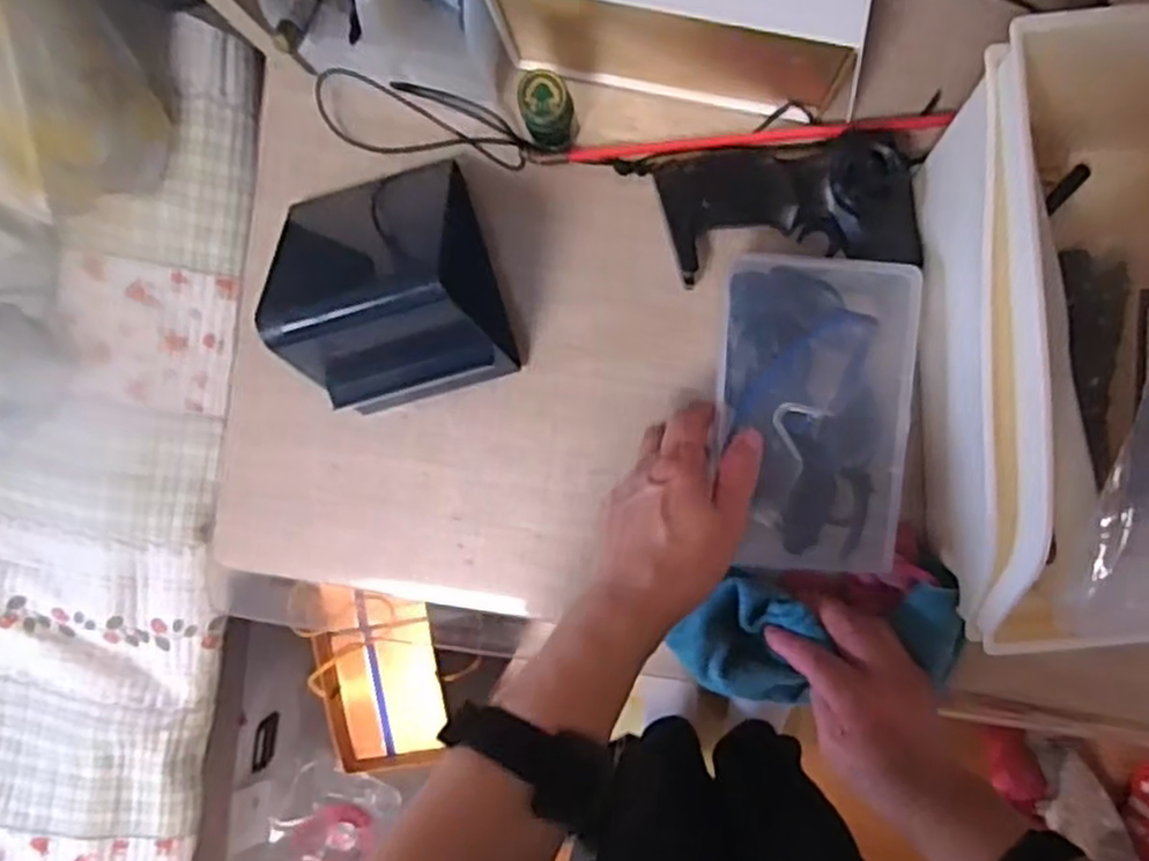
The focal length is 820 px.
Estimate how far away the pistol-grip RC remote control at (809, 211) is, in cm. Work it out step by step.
Edges: (664, 223), (913, 197)
True size across the line of sight: about 14.5 cm
Apparent size = sqrt((913 - 664)^2 + (223 - 197)^2) = 250 px
Distance from the camera = focal length * true size / apparent size = 820 * 14.5 / 250 = 47.6 cm
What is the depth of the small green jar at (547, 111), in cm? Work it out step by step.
Edges: (538, 69), (554, 153)
True size across the line of sight: about 4.8 cm
Apparent size = sqrt((554 - 538)^2 + (153 - 69)^2) = 86 px
Distance from the camera = focal length * true size / apparent size = 820 * 4.8 / 86 = 45.8 cm
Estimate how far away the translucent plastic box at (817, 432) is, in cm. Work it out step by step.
Edges: (827, 259), (798, 572)
True size across the line of sight: about 18.4 cm
Apparent size = sqrt((827 - 798)^2 + (572 - 259)^2) = 314 px
Distance from the camera = focal length * true size / apparent size = 820 * 18.4 / 314 = 48.1 cm
